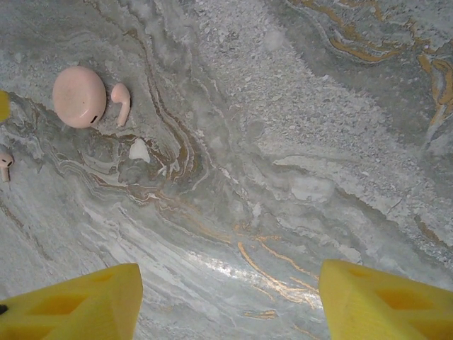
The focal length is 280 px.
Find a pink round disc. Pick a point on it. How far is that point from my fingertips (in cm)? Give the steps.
Where the fingertips would meet: at (230, 275), depth ≈ 9.3 cm
Pink round disc: at (79, 95), depth ≈ 21.4 cm
Ahead = object depth - fingertip depth = 21.4 - 9.3 = 12.1 cm
Right of the fingertips ≈ -11.6 cm
Down from the fingertips ≈ -9.4 cm
Straight-line distance = √(ahead² + right² + down²) = √(12.1² + (-11.6)² + (-9.4)²) = 19.2 cm
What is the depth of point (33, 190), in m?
0.282
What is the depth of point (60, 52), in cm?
24.8
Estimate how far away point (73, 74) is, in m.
0.215
